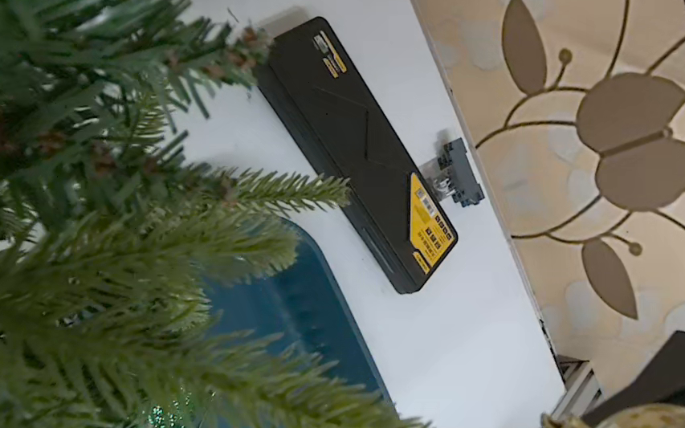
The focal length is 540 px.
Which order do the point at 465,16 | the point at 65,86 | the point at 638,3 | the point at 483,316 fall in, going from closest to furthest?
the point at 65,86, the point at 638,3, the point at 483,316, the point at 465,16

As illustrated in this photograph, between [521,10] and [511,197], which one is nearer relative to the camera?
[521,10]

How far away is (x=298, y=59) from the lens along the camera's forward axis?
0.498m

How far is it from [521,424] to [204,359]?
549 millimetres

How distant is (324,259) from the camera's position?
42.3cm

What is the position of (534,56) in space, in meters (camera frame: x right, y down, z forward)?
(0.229, -0.177, 0.606)

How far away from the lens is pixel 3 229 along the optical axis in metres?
0.134

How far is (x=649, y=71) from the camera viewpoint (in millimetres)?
508

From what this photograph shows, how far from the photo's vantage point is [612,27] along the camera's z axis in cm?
52.4

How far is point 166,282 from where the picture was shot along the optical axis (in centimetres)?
14.6

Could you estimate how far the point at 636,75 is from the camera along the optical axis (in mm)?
519

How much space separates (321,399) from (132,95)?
0.080 meters

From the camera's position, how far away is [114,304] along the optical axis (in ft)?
0.459

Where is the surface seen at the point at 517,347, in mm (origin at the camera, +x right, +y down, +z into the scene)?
(209, 150, 611)

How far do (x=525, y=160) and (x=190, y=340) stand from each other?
598 millimetres

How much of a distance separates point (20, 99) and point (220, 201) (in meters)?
0.042

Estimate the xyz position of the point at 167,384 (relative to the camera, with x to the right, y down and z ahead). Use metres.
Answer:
(-0.036, 0.036, 0.135)

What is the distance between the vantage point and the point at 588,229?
24.60 inches

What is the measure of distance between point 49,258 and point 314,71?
392 mm

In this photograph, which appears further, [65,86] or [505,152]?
[505,152]

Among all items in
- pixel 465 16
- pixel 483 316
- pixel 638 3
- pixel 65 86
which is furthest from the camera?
pixel 465 16

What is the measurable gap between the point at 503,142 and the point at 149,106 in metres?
0.595

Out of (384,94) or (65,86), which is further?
(384,94)
